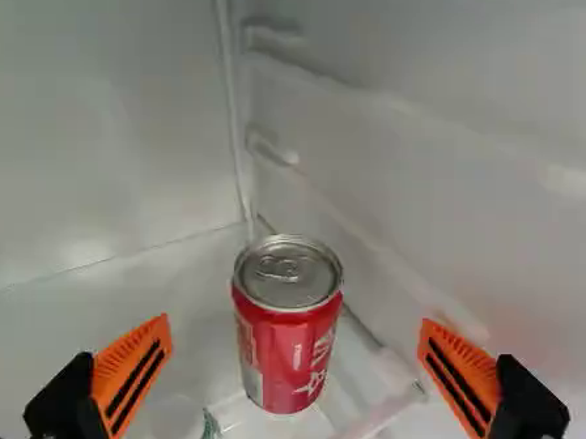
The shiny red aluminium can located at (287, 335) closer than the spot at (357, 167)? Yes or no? yes
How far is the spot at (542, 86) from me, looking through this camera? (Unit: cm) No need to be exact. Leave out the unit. 11
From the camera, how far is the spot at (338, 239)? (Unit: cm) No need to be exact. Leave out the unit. 24
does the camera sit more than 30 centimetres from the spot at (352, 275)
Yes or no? no
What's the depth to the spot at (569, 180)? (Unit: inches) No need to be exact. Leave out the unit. 4
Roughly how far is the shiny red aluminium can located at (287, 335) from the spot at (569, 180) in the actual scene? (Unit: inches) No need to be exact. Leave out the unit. 5
